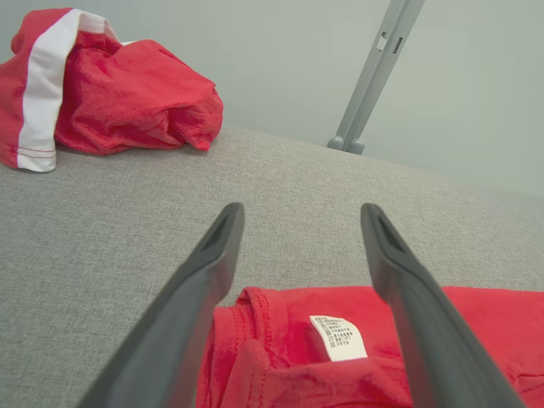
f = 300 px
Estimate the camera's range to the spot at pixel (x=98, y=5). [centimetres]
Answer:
51.9 centimetres
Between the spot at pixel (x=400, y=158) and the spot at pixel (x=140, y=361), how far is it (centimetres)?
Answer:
82.4 centimetres
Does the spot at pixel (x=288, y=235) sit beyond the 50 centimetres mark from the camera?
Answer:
No
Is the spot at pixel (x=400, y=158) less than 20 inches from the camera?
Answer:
No
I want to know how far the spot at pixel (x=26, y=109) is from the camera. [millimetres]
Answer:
231 millimetres
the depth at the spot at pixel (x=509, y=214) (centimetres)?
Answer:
39.7 centimetres
